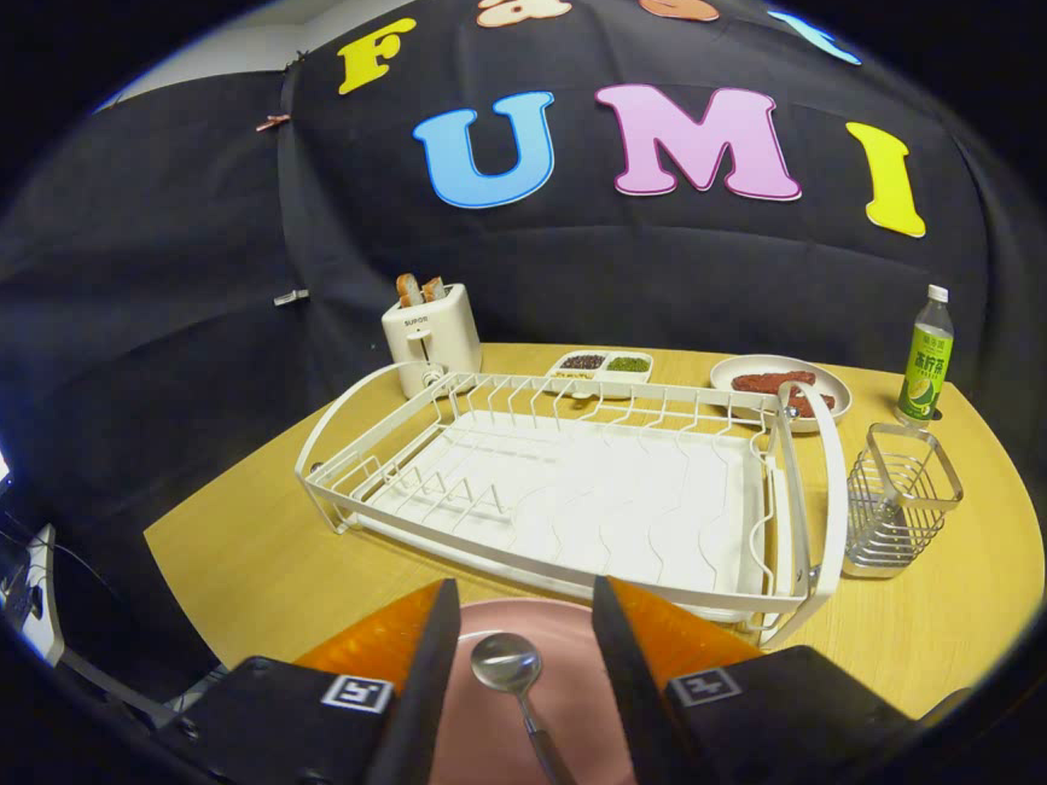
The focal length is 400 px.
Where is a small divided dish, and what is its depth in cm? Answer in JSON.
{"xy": [616, 383], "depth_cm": 40.4}
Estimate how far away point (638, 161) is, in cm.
53.1
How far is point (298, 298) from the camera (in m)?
0.84
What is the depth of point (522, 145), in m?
0.57
